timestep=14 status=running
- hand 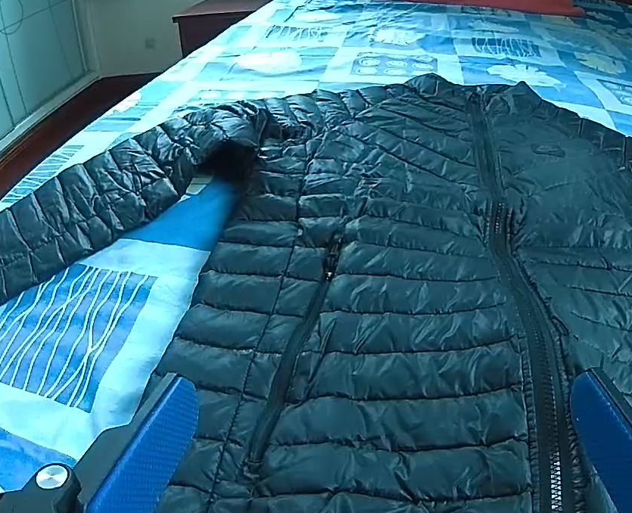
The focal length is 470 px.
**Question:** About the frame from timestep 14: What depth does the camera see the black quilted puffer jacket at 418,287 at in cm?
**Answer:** 33.9

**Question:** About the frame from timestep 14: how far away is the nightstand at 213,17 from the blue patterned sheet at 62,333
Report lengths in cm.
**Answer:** 164.7

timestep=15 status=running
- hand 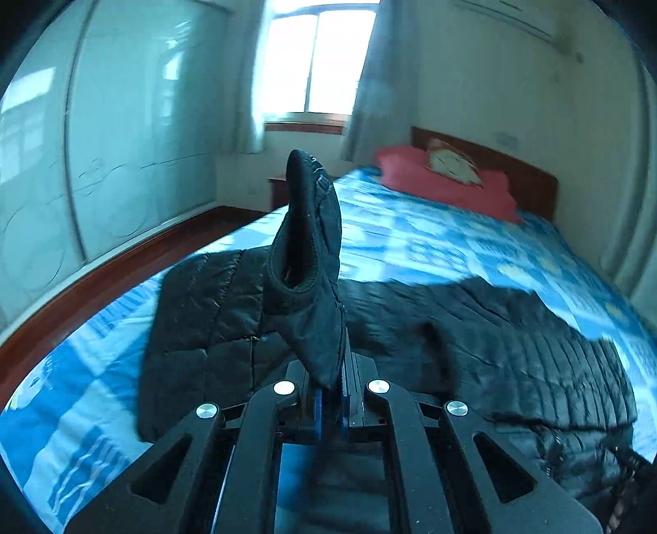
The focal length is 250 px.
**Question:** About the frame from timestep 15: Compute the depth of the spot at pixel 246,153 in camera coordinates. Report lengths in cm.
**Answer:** 184.6

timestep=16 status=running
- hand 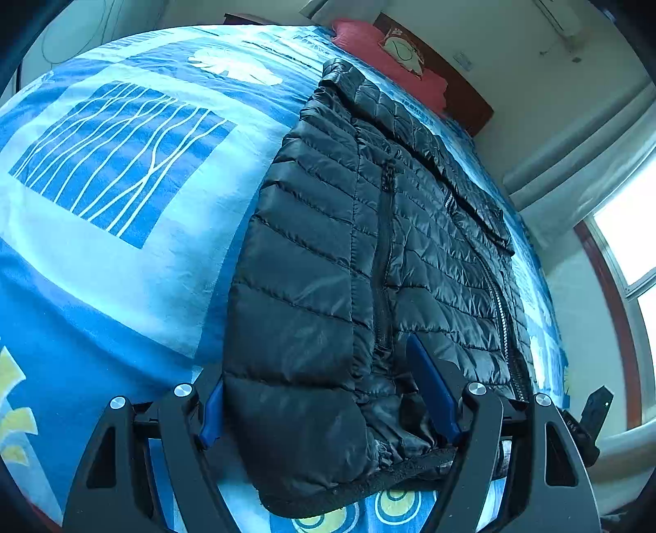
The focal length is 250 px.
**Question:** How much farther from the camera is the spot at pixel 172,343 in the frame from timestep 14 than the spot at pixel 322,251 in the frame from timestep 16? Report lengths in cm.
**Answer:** 16.7

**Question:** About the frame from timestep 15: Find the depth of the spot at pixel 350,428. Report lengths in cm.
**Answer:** 6.1

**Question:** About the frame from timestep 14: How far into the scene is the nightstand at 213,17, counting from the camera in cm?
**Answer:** 164.1

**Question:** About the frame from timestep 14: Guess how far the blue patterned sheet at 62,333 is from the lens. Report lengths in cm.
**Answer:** 34.8

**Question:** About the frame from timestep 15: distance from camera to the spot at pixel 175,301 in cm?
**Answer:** 30.3

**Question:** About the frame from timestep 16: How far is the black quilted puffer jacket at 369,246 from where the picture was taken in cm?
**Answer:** 18.5

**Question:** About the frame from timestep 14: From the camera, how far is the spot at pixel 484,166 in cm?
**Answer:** 48.8

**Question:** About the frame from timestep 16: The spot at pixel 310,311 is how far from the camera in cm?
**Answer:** 13.0

